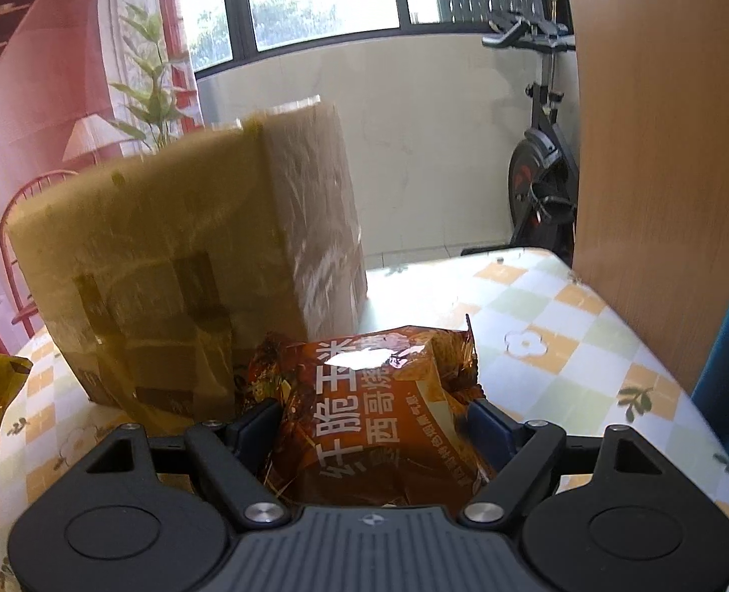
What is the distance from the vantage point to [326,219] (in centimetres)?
26.0

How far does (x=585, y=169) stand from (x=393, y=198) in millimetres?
1203

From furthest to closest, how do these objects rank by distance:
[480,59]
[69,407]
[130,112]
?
[480,59]
[130,112]
[69,407]

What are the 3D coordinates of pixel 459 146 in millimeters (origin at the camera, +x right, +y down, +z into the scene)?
(385, -618, 1418)

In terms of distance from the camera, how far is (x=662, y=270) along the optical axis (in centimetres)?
25.7

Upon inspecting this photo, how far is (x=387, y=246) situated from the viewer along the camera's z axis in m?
1.650

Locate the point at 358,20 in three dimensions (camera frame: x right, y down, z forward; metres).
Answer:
(-0.032, -1.181, 1.282)

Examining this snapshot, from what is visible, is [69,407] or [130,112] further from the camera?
[130,112]

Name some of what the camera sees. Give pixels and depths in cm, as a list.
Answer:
- checkered tablecloth [553,351]: 28.7 cm
- orange snack bag [376,407]: 11.3 cm
- wooden panel [661,181]: 23.7 cm
- exercise bike [542,170]: 101.9 cm

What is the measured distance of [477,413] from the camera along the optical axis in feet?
0.366

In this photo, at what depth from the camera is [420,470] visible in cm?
10.1

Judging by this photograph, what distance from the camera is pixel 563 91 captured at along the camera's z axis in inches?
43.30

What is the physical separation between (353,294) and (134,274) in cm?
19.2

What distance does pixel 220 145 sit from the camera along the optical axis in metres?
0.160

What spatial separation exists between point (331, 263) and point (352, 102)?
131.6cm

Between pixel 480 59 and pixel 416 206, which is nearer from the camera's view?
pixel 480 59

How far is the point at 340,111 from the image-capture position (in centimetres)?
136.6

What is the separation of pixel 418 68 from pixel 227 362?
1438 mm
